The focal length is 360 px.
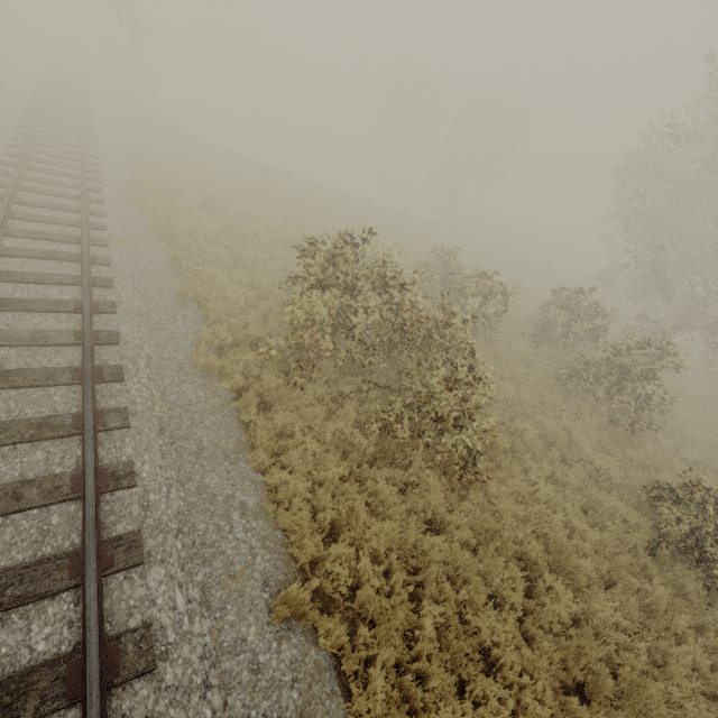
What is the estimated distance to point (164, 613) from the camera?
3.80 metres

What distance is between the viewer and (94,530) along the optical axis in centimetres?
398

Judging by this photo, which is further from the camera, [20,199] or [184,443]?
[20,199]

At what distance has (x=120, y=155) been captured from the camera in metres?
15.9

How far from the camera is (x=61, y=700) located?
121 inches

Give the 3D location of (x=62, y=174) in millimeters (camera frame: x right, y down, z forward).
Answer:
(-9635, -5992, 11656)

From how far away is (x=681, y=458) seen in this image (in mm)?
11711

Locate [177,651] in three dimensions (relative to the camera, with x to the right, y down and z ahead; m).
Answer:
(-1.82, 2.94, 3.61)

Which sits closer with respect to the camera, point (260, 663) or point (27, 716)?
point (27, 716)

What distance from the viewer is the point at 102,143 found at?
1600cm

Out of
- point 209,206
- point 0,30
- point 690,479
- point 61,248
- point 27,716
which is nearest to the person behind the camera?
point 27,716

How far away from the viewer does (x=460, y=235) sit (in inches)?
1148

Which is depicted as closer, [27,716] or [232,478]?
[27,716]

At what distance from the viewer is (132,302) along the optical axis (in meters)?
7.83

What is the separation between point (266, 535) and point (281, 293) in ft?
24.2

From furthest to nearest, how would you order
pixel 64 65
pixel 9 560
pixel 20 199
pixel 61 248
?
1. pixel 64 65
2. pixel 20 199
3. pixel 61 248
4. pixel 9 560

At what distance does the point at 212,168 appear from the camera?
20312mm
